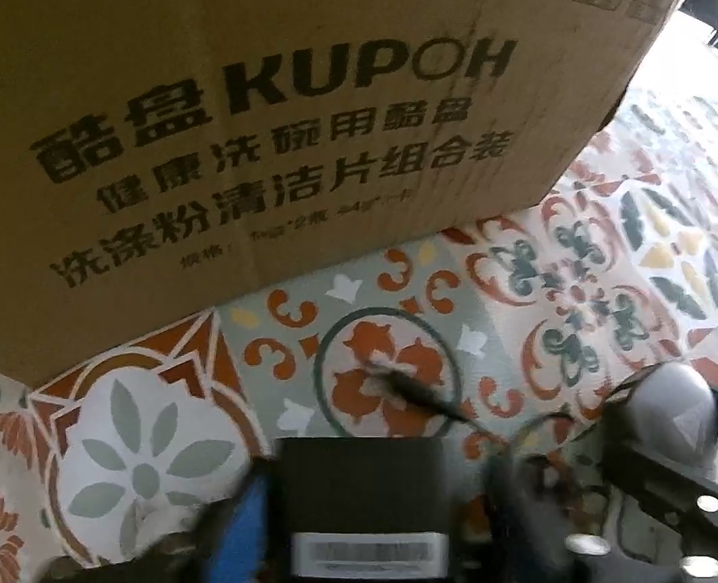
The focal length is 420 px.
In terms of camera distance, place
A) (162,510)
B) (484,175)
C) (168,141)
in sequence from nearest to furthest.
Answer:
1. (168,141)
2. (162,510)
3. (484,175)

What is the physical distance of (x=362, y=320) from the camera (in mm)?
149

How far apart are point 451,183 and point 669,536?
0.17 metres

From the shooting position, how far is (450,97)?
0.10m

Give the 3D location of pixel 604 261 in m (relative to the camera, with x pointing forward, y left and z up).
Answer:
(0.173, -0.116, 0.018)

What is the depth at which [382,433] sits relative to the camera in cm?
13.1

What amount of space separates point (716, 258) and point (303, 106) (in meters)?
0.26

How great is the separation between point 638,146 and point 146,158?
0.28 m

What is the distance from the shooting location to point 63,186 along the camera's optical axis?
0.07 m

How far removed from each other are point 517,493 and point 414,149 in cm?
9.4

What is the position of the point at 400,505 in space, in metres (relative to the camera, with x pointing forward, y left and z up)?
(0.093, -0.010, -0.053)

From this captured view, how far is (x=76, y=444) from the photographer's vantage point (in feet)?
0.39

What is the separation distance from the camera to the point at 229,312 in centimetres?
14.7

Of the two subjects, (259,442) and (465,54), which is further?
(259,442)

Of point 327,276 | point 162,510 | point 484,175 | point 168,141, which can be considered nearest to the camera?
point 168,141

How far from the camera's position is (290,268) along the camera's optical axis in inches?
5.72

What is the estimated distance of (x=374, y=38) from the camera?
7.2 cm

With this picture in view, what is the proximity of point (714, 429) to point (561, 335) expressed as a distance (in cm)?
7.8

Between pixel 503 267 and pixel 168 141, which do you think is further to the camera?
pixel 503 267

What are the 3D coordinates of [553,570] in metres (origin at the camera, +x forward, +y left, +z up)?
(0.056, -0.035, -0.049)

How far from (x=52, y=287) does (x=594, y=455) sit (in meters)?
0.19

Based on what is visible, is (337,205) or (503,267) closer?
(337,205)

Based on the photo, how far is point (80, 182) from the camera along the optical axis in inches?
2.79
